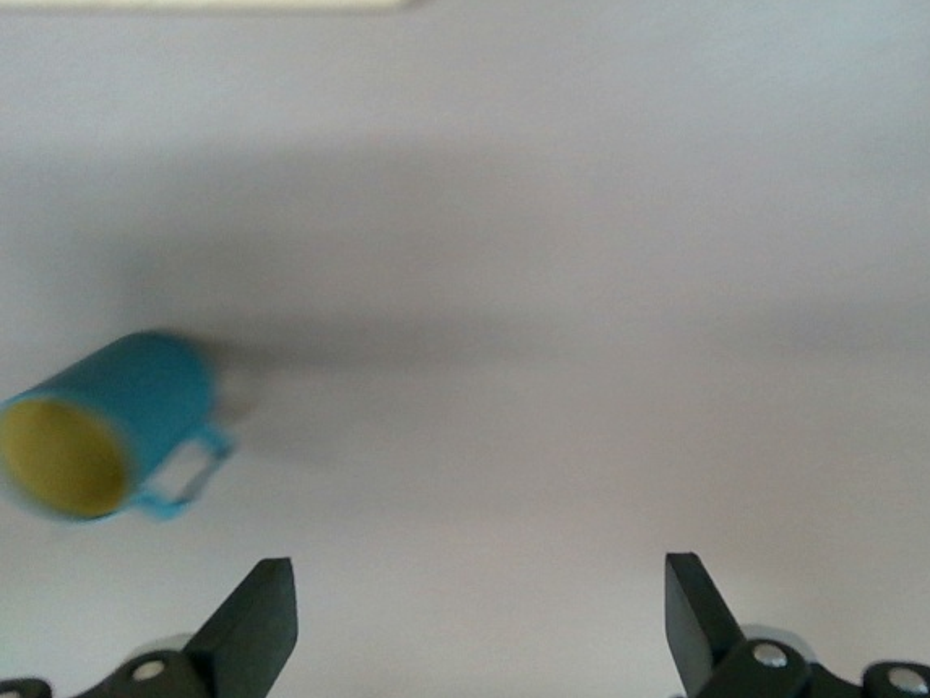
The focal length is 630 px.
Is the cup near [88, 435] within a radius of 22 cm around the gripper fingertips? No.
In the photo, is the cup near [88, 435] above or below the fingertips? Above.
